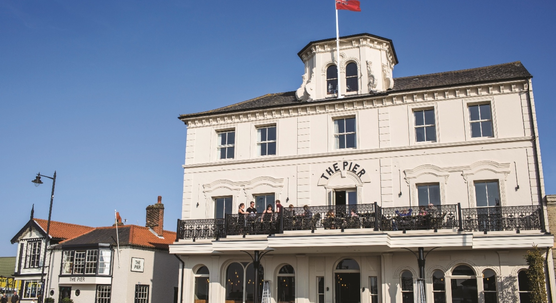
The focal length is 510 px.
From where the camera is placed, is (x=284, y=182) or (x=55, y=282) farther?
(x=55, y=282)

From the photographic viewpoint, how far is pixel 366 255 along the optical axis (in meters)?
21.7

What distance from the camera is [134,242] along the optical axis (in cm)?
2945

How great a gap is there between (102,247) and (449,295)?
18.9 m

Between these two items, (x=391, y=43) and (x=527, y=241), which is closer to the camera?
(x=527, y=241)

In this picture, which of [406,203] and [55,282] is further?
[55,282]

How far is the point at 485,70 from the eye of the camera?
2406 centimetres

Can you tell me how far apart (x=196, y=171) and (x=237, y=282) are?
5.90 metres

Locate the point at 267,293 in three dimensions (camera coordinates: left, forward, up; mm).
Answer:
(437, 21828, -6038)

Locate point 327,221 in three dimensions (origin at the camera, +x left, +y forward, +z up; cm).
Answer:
(-197, 2053, -281)

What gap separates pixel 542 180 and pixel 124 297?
2135cm

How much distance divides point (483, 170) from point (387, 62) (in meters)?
7.35

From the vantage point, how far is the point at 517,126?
2105 cm

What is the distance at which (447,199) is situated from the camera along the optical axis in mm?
21188

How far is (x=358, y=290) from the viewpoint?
71.4 ft

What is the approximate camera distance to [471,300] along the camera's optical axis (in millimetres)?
20000

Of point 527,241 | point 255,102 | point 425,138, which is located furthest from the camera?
point 255,102

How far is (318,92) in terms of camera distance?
24844 mm

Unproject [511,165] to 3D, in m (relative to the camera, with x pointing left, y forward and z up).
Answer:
(-9.42, 20.64, -0.55)

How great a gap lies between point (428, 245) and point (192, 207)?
37.9 feet

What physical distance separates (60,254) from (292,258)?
15.9 metres

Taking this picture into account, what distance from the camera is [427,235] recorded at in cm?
1952

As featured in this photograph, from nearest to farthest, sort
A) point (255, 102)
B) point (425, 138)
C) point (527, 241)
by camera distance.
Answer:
point (527, 241), point (425, 138), point (255, 102)
